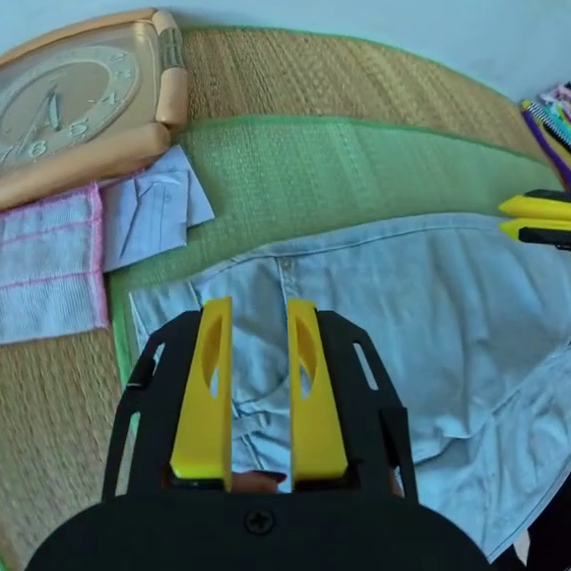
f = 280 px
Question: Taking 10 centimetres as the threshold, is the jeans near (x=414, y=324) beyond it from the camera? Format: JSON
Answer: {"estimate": true}

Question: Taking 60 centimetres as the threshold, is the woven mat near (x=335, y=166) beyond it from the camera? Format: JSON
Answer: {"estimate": false}

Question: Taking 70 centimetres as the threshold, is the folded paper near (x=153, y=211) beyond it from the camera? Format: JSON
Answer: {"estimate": false}

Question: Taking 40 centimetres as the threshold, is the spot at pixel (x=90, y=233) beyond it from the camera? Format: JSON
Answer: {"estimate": false}

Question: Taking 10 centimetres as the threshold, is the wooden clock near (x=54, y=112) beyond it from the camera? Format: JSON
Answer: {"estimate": true}

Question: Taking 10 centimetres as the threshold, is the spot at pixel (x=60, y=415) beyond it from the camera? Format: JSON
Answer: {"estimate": true}

